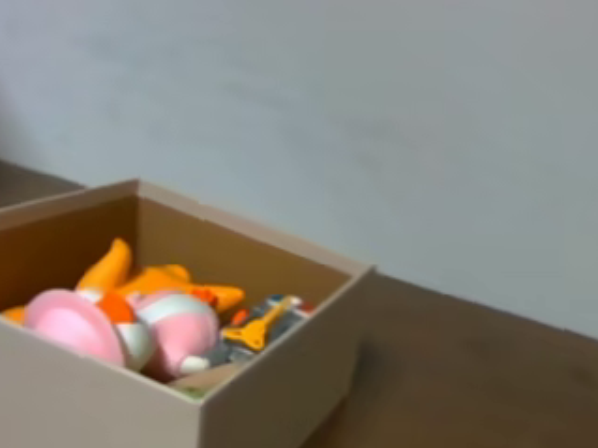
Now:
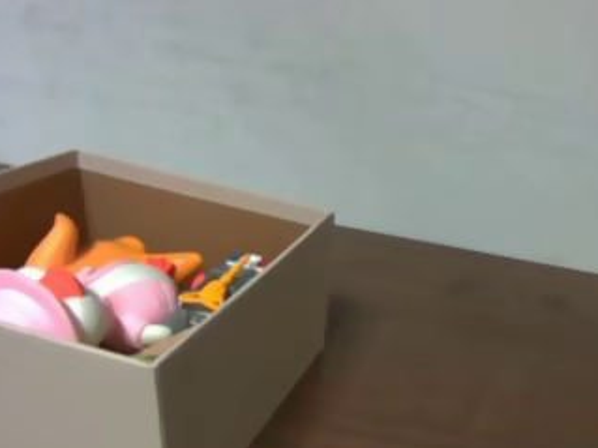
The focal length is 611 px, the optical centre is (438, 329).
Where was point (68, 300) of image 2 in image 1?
[120, 326]
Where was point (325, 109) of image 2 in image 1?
[372, 160]
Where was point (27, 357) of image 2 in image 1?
[80, 380]
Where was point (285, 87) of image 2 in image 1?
[337, 135]
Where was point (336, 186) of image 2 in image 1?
[373, 233]
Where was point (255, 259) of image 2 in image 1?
[296, 302]
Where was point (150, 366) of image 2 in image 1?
[196, 403]
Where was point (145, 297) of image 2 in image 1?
[189, 328]
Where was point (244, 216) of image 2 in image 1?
[289, 258]
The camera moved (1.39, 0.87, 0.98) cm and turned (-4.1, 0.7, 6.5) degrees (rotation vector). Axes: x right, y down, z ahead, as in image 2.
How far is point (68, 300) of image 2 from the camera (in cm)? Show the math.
Match in image 1: (120, 326)
Lens distortion: small
Without the rotation = (120, 326) rotated by (4.1, -0.7, -6.5) degrees = (109, 319)
Disparity in x = 109 − 68 = 41 px
Pixels from centre = 109 − 438 = -329 px
Depth = (focal length × move right − pixels from centre × move ahead) ÷ disparity = (611 × 1.39 − (-329) × 0.98) ÷ 41 = (849.29 − (-322.42)) ÷ 41 = 1171.71 ÷ 41 = 28.6 cm
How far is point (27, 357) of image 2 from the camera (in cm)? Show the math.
Match in image 1: (80, 380)
Lens distortion: small
Without the rotation = (80, 380) rotated by (4.1, -0.7, -6.5) degrees = (78, 377)
Disparity in x = 78 − 27 = 51 px
Pixels from centre = 78 − 438 = -360 px
Depth = (focal length × move right − pixels from centre × move ahead) ÷ disparity = (611 × 1.39 − (-360) × 0.98) ÷ 51 = (849.29 − (-352.8)) ÷ 51 = 1202.09 ÷ 51 = 23.6 cm
